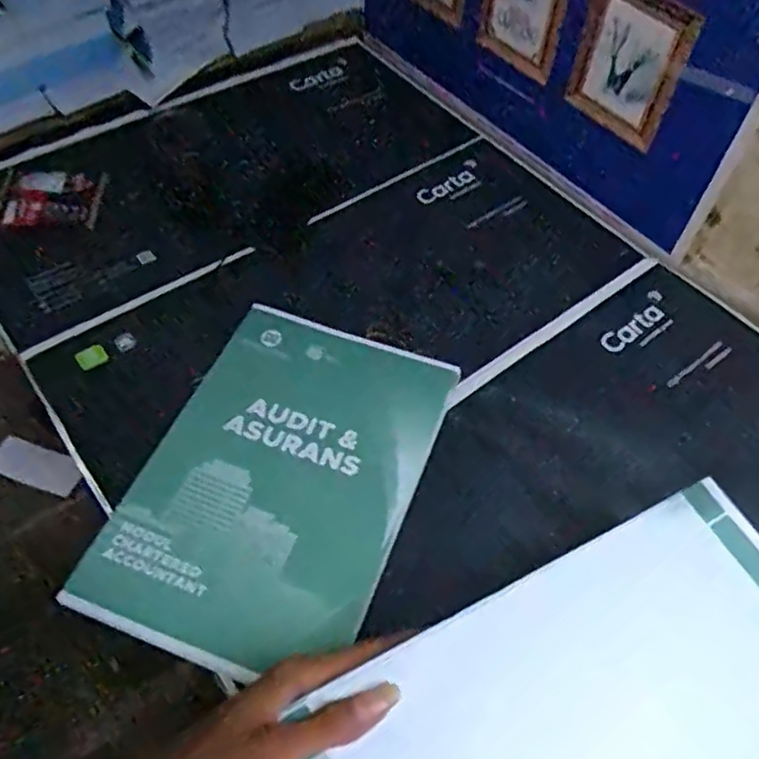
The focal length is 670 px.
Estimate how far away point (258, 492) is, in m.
0.56
